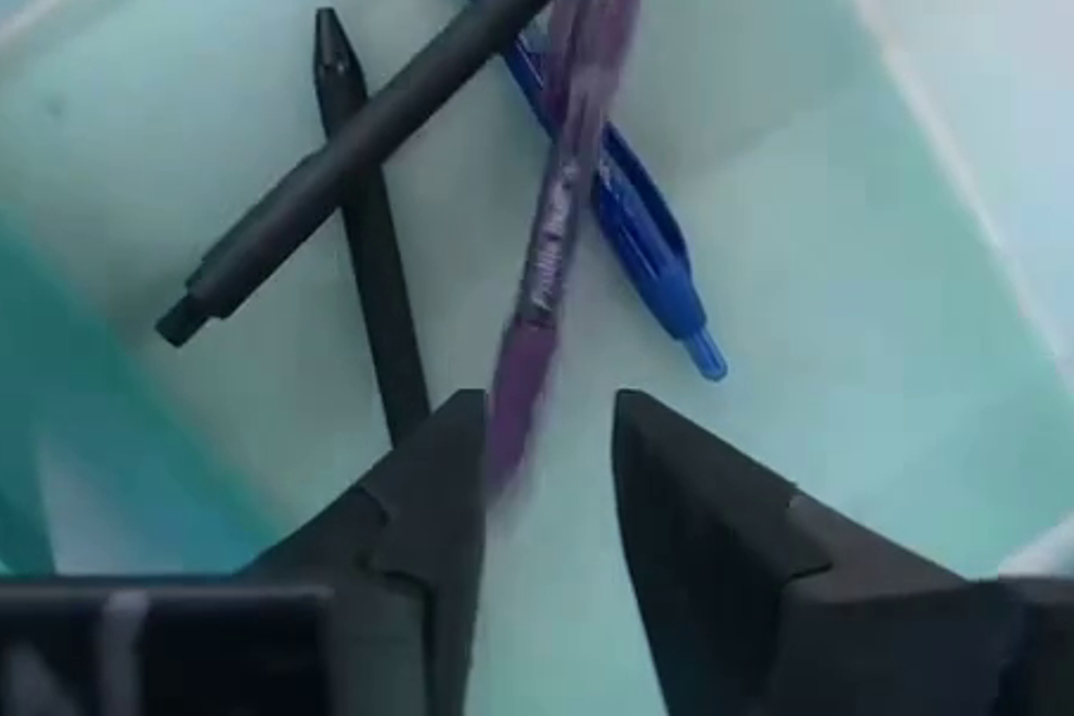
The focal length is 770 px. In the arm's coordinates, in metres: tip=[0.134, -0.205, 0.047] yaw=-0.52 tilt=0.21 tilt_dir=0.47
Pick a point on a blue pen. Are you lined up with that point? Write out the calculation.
Blue pen: at (636, 219)
Spot straight below the gripper: (505, 333)
Error right in the image ≈ 0.027 m
Error up in the image ≈ 0.026 m
Image right, in the arm's axes = (cos(yaw), sin(yaw)) = (cos(-0.52), sin(-0.52)) = (0.868, -0.497)
Image up, in the arm's axes = (-sin(yaw), cos(yaw)) = (0.497, 0.868)
Move = error right × image right + error up × image up = 0.027 × (0.868, -0.497) + 0.026 × (0.497, 0.868) = (0.036, 0.009) m
Goal = tip + move = (0.134, -0.205) + (0.036, 0.009) = (0.170, -0.196) m
Length of the move = √(0.036² + 0.009²) = 0.037 m
Lined up (within 0.02 m)? 0.037 ≥ 0.02, so no
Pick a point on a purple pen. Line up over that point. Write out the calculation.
Purple pen: at (593, 15)
Spot straight below the gripper: (505, 333)
Error right in the image ≈ 0.012 m
Error up in the image ≈ 0.063 m
Image right, in the arm's axes = (cos(yaw), sin(yaw)) = (cos(-0.52), sin(-0.52)) = (0.868, -0.497)
Image up, in the arm's axes = (-sin(yaw), cos(yaw)) = (0.497, 0.868)
Move = error right × image right + error up × image up = 0.012 × (0.868, -0.497) + 0.063 × (0.497, 0.868) = (0.042, 0.049) m
Goal = tip + move = (0.134, -0.205) + (0.042, 0.049) = (0.176, -0.156) m
Length of the move = √(0.042² + 0.049²) = 0.065 m
Already lined up (within 0.02 m)? 0.065 ≥ 0.02, so no
